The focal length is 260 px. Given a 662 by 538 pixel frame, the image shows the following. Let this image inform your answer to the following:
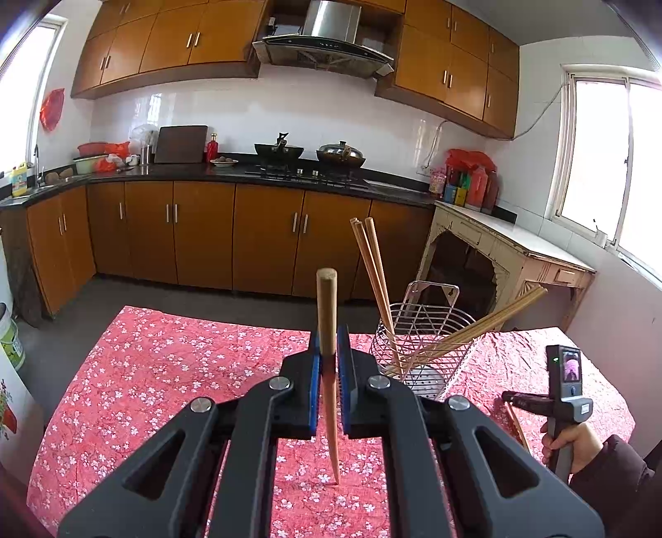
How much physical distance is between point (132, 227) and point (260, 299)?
96.8cm

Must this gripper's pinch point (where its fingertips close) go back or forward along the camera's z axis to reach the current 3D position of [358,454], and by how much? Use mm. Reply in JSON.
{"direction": "forward", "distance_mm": 117}

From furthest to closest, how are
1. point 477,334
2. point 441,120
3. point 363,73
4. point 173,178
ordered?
point 441,120
point 363,73
point 173,178
point 477,334

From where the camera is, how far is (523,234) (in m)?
1.073

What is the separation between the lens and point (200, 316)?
130.3 cm

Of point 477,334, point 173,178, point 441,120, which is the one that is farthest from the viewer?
point 441,120

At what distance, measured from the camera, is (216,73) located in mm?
1237

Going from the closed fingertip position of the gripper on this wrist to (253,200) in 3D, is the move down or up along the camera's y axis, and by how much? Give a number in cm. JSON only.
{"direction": "up", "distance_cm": 40.1}

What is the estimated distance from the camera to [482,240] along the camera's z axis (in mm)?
976

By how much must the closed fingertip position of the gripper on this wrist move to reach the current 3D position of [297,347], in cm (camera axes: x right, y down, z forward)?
(-5.5, 9.4, 27.8)

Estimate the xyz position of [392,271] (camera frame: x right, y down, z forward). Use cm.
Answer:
(40.1, 1.6, 161.5)

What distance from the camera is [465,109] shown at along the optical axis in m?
1.353

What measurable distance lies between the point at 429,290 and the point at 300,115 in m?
1.483

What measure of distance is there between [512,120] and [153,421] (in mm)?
2478

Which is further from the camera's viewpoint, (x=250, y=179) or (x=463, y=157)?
(x=463, y=157)

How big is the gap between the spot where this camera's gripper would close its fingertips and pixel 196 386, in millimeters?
274

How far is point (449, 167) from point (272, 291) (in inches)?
65.28

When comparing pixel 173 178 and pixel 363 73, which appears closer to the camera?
pixel 173 178

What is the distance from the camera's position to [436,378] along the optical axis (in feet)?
1.209

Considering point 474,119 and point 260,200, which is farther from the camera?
point 474,119

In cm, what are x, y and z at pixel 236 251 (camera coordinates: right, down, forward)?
(-54.1, -10.0, 140.8)

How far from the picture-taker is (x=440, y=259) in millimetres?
1496

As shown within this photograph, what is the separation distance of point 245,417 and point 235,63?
1.741m

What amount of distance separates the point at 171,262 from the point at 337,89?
165.7 cm

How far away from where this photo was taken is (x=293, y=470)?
0.710 feet

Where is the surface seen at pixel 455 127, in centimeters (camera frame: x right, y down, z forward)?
(106.5, -121.0, 174.8)

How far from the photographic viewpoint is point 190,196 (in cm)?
121.7
